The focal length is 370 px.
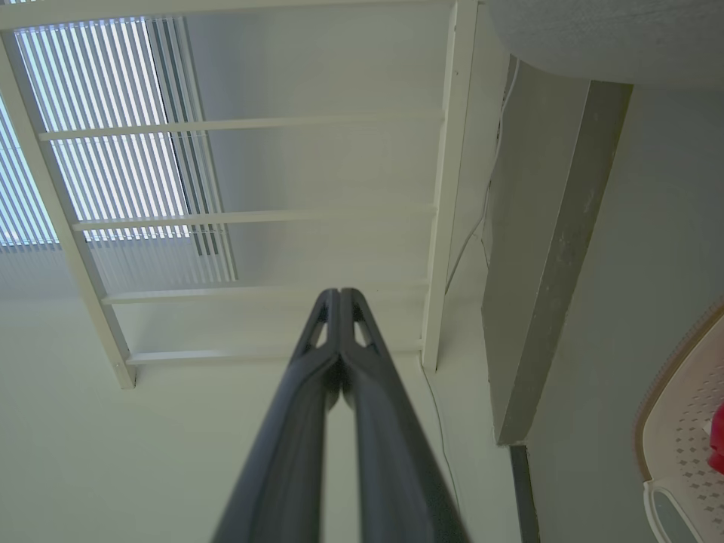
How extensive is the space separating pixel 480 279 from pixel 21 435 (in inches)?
53.93

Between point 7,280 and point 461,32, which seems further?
point 7,280

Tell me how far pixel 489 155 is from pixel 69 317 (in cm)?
131.0

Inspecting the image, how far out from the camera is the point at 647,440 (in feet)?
1.45

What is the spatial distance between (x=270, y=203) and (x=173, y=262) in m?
0.32

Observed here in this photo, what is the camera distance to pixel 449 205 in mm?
805

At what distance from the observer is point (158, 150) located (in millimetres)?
772

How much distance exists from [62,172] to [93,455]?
0.74 m

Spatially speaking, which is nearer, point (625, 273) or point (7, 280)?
point (625, 273)

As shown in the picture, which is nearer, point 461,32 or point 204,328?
point 461,32

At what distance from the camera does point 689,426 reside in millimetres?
432

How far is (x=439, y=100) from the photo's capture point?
0.88 metres

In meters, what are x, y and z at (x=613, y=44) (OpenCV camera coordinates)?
(0.151, -0.137, 0.227)

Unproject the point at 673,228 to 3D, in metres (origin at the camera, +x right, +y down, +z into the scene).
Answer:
(0.437, -0.061, 0.542)

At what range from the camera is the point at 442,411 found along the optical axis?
100.5 centimetres

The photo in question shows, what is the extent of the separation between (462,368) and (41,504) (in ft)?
3.86

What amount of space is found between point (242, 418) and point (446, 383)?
1.836 feet

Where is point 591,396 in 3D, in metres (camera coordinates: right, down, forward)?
(0.437, 0.238, 0.734)

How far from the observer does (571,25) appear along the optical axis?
0.25m

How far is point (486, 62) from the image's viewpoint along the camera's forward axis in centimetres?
84.8

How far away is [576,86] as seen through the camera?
619 mm
